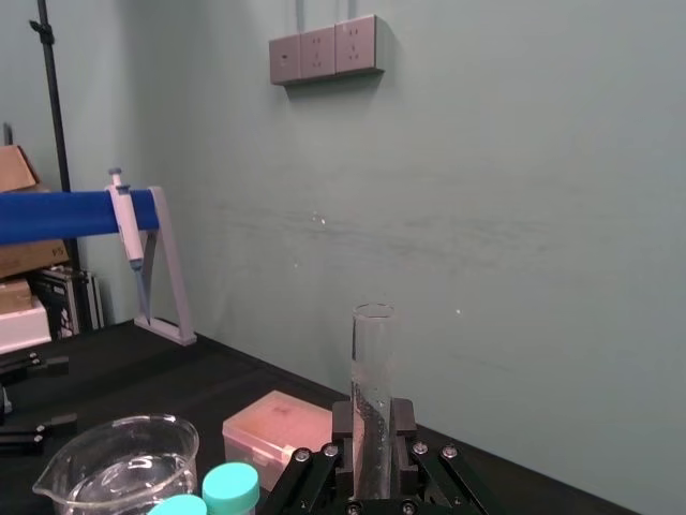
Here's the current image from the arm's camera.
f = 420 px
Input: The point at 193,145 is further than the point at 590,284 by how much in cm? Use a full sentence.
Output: The depth of the point at 193,145 exceeds that of the point at 590,284 by 52 cm.
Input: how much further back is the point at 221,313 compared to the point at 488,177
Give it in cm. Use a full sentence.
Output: The distance from the camera to the point at 221,313 exceeds that to the point at 488,177 by 52 cm.
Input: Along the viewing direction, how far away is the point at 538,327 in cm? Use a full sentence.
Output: The point at 538,327 is at a depth of 70 cm.
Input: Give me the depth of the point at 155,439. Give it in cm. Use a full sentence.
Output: The range from the camera to the point at 155,439 is 33 cm.
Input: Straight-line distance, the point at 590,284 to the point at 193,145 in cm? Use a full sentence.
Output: A string stretched from the point at 590,284 to the point at 193,145 would measure 101 cm.
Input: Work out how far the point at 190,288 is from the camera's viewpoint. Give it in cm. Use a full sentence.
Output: The distance between the lens and the point at 190,288 is 130 cm.
